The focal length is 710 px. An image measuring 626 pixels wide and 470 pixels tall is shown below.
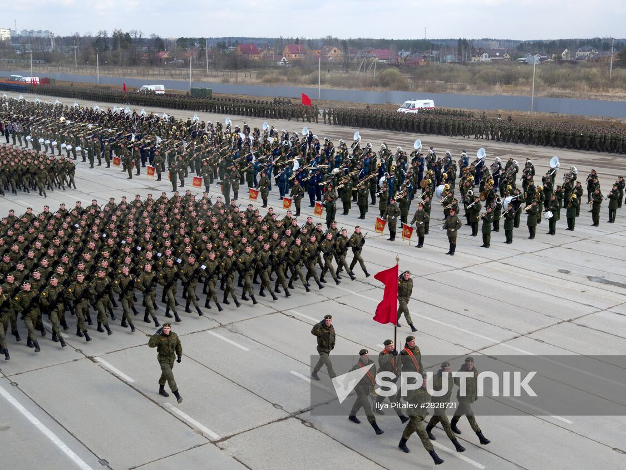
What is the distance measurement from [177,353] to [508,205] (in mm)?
13647

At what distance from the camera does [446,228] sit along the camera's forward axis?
20.3 m

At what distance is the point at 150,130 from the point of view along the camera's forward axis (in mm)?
39215

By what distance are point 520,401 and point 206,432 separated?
511cm

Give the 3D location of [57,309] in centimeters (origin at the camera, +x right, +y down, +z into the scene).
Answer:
(-494, 145, 1361)

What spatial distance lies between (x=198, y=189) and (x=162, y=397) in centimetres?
1912

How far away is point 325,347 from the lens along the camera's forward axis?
38.5ft

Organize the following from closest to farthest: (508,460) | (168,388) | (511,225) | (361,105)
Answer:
(508,460) → (168,388) → (511,225) → (361,105)

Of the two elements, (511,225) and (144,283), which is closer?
(144,283)

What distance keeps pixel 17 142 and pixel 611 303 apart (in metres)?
37.0

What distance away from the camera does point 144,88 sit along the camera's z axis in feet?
246

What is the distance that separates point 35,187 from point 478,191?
18.5m

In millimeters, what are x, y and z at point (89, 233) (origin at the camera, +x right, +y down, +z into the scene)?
(-5635, -50, 17823)

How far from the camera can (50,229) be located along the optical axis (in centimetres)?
1755

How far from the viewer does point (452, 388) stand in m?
10.9

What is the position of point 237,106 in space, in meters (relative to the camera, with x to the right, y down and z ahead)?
(-6.36, -10.79, 59.85)

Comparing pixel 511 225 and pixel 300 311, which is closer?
pixel 300 311

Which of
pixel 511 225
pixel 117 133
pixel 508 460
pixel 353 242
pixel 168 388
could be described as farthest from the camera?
pixel 117 133

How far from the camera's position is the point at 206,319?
15.1 metres

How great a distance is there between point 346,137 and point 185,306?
32.8 meters

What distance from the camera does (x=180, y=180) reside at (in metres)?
30.1

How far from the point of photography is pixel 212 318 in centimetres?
1512
